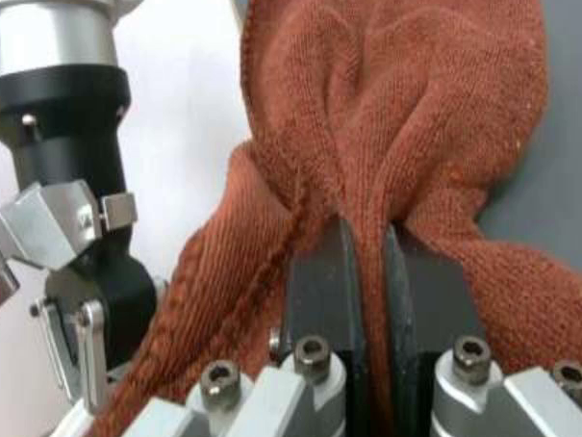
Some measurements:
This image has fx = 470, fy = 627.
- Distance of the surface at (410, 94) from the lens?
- 0.148 m
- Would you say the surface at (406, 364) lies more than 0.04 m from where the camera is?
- yes
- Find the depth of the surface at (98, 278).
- 0.241 m
